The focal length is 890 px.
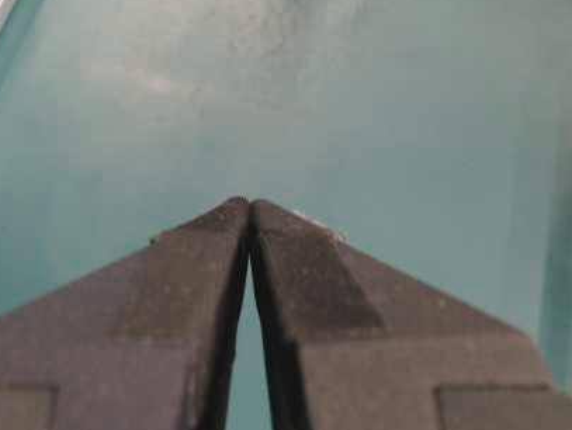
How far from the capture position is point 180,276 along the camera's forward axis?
10.4cm

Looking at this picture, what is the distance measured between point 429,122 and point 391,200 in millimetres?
35

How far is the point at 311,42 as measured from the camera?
0.31 meters

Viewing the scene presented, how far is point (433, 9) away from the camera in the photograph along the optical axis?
330mm

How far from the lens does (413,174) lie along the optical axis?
0.961 ft

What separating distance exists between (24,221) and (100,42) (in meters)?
0.07

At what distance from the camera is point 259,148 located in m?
0.29

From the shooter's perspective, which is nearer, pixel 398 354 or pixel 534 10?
pixel 398 354

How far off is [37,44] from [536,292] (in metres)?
0.18

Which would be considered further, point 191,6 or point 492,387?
point 191,6

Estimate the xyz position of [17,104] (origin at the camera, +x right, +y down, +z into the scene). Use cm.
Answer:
(-8.8, -3.6, 28.6)

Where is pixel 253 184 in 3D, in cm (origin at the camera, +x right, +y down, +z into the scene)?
(-1.0, -1.0, 28.3)

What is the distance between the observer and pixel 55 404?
74 millimetres

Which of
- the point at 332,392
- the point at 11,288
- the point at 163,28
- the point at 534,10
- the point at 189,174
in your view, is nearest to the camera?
the point at 332,392

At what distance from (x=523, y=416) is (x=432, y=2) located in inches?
10.87

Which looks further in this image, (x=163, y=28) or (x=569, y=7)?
(x=569, y=7)

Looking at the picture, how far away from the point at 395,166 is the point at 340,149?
0.061ft

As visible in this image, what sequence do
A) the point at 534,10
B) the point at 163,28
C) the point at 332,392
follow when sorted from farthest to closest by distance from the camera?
the point at 534,10 → the point at 163,28 → the point at 332,392

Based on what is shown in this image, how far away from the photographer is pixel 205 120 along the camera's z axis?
29.2 centimetres

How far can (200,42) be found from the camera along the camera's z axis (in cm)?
30.8

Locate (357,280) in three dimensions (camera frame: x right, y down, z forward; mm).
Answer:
(8, 7, 102)

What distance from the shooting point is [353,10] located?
1.064ft
